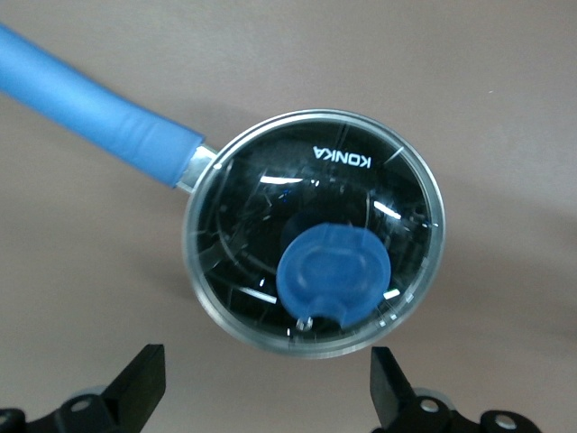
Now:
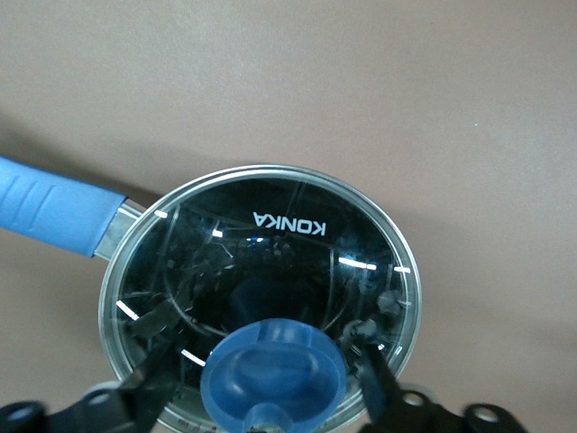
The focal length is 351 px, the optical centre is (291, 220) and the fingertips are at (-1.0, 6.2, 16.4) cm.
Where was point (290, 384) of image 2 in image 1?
[344, 281]
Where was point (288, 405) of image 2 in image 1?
[342, 297]
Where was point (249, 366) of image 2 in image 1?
[312, 265]
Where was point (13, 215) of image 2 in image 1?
[123, 145]
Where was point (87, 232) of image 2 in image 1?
[176, 164]
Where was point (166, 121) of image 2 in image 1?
[223, 83]
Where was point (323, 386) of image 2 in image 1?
[370, 283]
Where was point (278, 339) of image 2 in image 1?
[336, 241]
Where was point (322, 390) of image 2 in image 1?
[369, 286]
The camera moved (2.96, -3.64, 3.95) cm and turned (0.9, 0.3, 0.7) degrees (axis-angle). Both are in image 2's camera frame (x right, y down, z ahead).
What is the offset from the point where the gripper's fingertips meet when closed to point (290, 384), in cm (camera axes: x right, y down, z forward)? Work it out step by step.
In image 1: (344, 281)
Lens distortion: small
Without the rotation = (344, 281) rotated by (-0.9, -0.3, -0.7) degrees = (343, 286)
Shift in y = 286 - 384 = -98 px
Pixels from centre = 286 - 220 = 66 px
Depth = (focal length · move down - pixels from centre · move ahead) / shift = (351 · (-3.64) - 66 · 3.95) / (-98) = (-1277.64 - 260.7) / (-98) = -1538.34 / (-98) = 15.7 cm
Right of the camera = (x - centre x) · depth / focal length = (290 - 291) · 15.7 / 351 = 0.0 cm
Down from the camera = (y - centre y) · depth / focal length = (384 - 220) · 15.7 / 351 = 7.3 cm
Offset = (right, down, depth) - fingertips = (0.0, 7.3, 15.7) - (-1.0, 6.2, 16.4) = (1.0, 1.1, -0.7) cm
Is that point where the fingertips would close? maybe
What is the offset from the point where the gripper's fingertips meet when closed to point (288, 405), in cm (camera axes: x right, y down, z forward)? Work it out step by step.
In image 1: (342, 297)
Lens distortion: small
Without the rotation = (342, 297) rotated by (-0.9, -0.3, -0.7) degrees = (341, 302)
Shift in y = 302 - 405 = -103 px
Pixels from centre = 302 - 220 = 82 px
Depth = (focal length · move down - pixels from centre · move ahead) / shift = (351 · (-3.64) - 82 · 3.95) / (-103) = (-1277.64 - 323.9) / (-103) = -1601.54 / (-103) = 15.5 cm
Right of the camera = (x - centre x) · depth / focal length = (288 - 291) · 15.5 / 351 = -0.1 cm
Down from the camera = (y - centre y) · depth / focal length = (405 - 220) · 15.5 / 351 = 8.2 cm
Offset = (right, down, depth) - fingertips = (-0.1, 8.2, 15.5) - (-1.0, 6.2, 16.4) = (0.9, 2.0, -0.9) cm
Is that point where the fingertips would close? no
